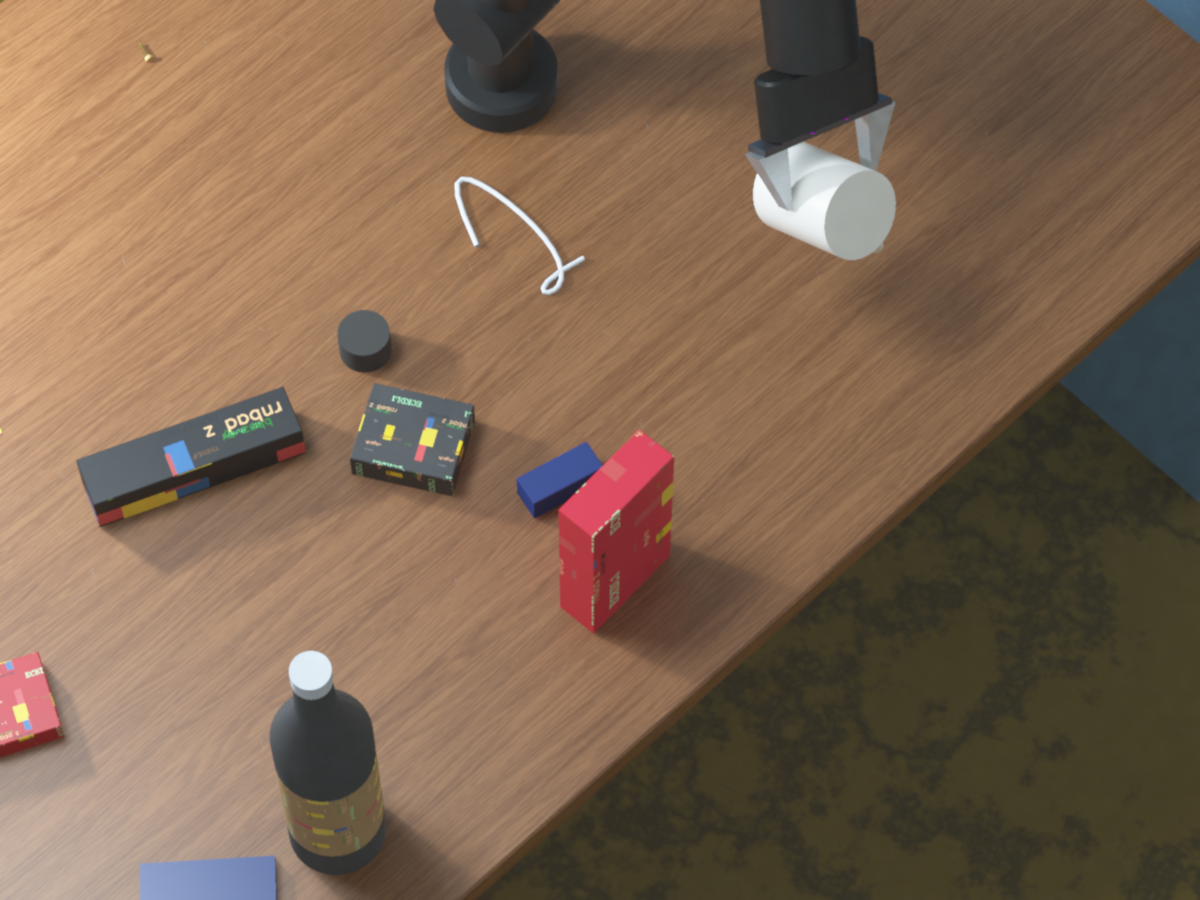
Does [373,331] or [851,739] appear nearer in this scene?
[373,331]

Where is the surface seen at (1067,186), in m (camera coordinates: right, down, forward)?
(0.401, -0.226, 3.002)

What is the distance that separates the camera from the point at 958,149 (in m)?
3.019

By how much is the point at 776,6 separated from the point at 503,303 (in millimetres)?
398

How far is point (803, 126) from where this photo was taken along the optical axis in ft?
8.997

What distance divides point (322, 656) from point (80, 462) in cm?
45.0

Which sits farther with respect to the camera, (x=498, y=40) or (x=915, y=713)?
(x=915, y=713)

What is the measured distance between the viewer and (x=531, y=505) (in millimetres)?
2837

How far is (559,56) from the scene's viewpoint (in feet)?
10.050

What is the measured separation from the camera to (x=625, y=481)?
2.672 m

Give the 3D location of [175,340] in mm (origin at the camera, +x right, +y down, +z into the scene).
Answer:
(-355, -92, 2929)

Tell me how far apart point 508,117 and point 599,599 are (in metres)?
0.476

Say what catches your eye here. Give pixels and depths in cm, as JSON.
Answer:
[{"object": "cap", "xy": [364, 341], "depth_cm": 289.5}]

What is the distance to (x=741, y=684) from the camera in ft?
11.598

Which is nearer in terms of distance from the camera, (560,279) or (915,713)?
(560,279)

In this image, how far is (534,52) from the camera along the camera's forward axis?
3.023m

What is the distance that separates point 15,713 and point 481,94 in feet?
2.212

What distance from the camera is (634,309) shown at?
9.660 ft
